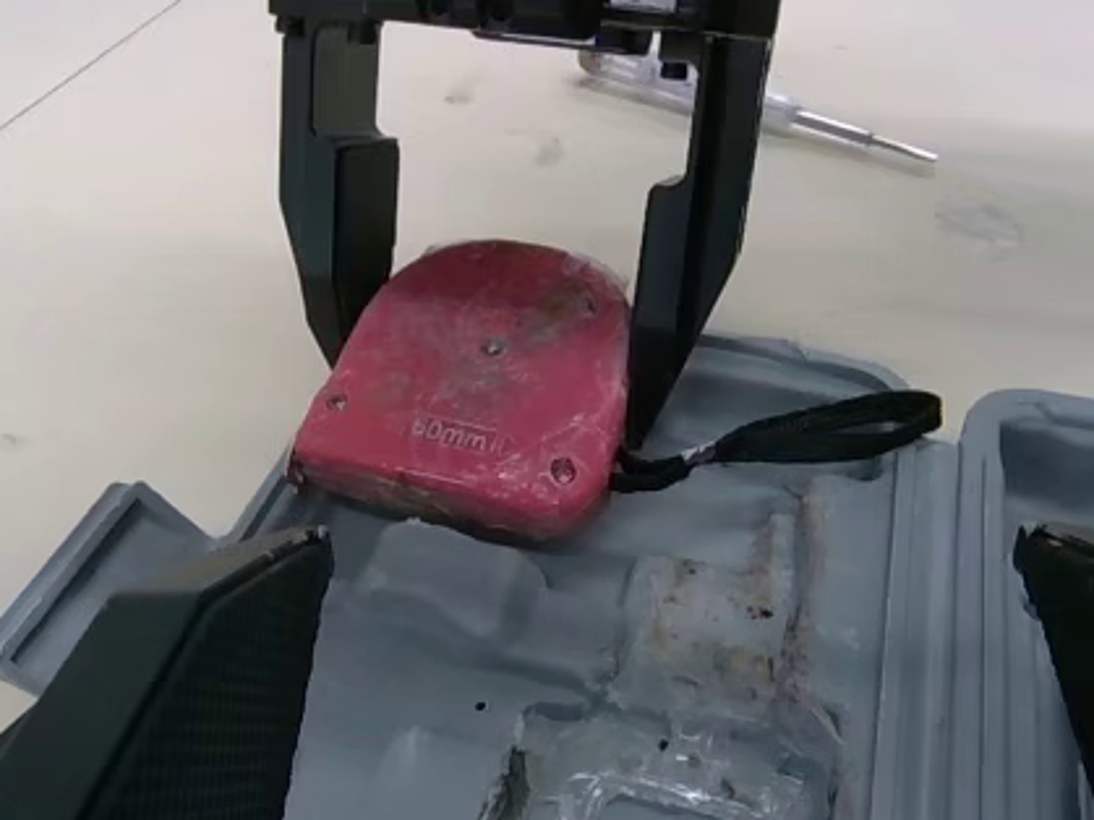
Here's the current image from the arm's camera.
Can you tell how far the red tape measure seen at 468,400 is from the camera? 19 centimeters.
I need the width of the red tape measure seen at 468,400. 6 centimeters.
